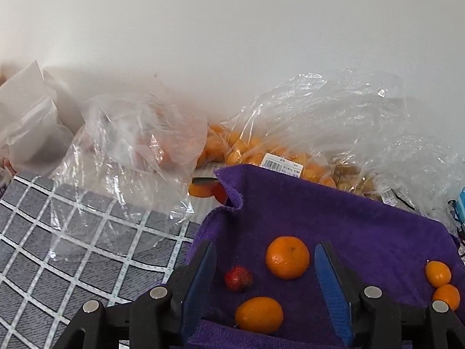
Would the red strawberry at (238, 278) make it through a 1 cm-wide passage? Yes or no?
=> No.
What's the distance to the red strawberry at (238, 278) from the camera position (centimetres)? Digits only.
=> 18.3
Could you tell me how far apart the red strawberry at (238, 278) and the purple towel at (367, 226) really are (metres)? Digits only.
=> 0.199
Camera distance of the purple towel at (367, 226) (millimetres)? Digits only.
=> 301
